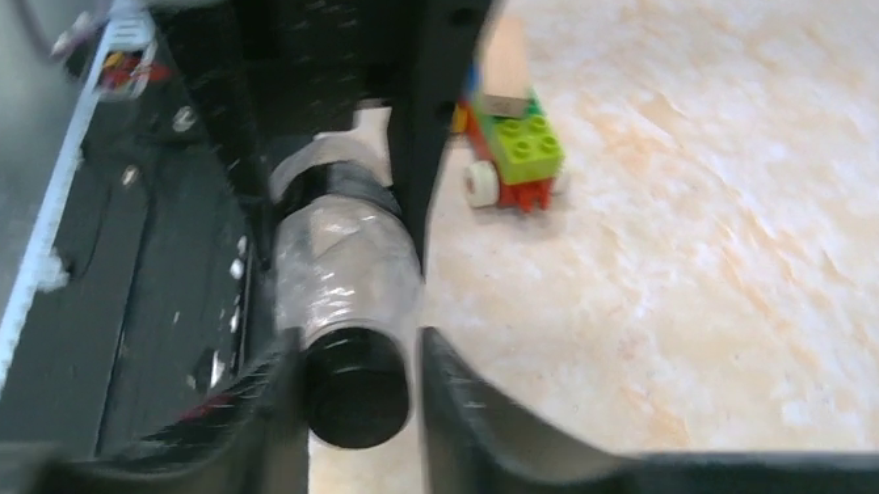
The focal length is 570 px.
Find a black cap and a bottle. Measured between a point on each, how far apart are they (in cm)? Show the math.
Black cap: at (357, 388), depth ≈ 14.0 cm
Bottle: at (345, 257), depth ≈ 17.2 cm
Offset in the image plane ≈ 3.3 cm
Depth offset = 17.2 − 14.0 = 3.2 cm
Straight-line distance = √(offset in the image plane² + depth offset²) = √(3.3² + 3.2²) = 4.6 cm
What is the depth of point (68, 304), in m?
0.31
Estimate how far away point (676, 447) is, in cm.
27.5
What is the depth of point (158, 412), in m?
0.28
